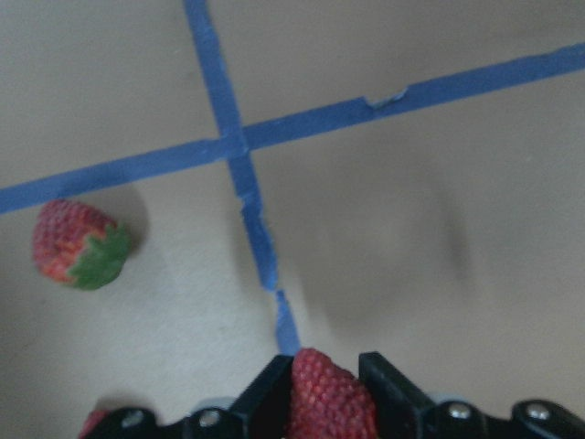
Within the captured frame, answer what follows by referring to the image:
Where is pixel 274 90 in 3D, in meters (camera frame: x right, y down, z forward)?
(-0.007, -0.050, 0.163)

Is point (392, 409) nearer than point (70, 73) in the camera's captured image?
Yes

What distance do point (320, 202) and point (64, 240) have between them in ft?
0.308

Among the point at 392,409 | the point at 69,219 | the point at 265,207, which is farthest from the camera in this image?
the point at 265,207

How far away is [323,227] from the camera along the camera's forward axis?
172 mm

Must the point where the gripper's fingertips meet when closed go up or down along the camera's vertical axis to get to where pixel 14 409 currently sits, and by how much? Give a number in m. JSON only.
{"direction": "down", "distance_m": 0.026}

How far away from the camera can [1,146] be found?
0.553 feet

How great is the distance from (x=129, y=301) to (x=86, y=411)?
0.056m

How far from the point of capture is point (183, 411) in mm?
186

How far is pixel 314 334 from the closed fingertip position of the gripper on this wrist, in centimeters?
2.2

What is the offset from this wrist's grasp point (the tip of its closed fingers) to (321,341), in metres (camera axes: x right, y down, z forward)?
(-0.001, -0.007, 0.019)

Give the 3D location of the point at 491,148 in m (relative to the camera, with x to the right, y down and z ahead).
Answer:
(0.077, -0.028, 0.166)

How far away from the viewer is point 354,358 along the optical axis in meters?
0.181

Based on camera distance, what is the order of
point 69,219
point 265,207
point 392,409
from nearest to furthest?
point 392,409 < point 69,219 < point 265,207

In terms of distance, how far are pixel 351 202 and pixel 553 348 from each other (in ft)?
0.351

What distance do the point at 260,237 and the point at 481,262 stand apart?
90mm

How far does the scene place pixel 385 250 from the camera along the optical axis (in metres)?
0.173

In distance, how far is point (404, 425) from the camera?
113 mm

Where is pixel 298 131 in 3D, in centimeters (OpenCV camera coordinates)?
(0.2, -3.5, 16.5)

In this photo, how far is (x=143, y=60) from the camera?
6.38 inches

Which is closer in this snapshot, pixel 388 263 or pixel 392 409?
pixel 392 409

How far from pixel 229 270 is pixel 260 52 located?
3.40 inches

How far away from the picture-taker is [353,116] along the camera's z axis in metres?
0.164

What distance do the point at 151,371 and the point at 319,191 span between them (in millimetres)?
106

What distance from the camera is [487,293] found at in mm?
175

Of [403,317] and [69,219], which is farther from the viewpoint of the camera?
[403,317]

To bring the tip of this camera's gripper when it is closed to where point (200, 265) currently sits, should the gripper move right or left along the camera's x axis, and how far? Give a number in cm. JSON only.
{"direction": "left", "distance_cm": 5.1}
